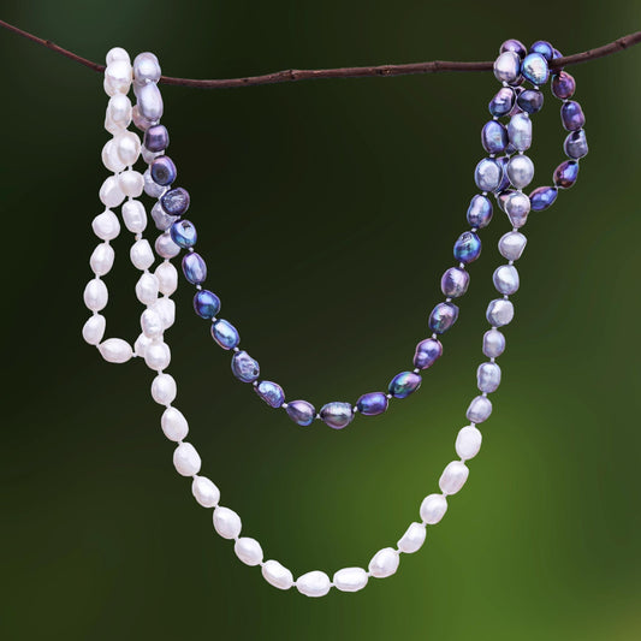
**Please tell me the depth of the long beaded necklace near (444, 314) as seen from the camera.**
503 mm

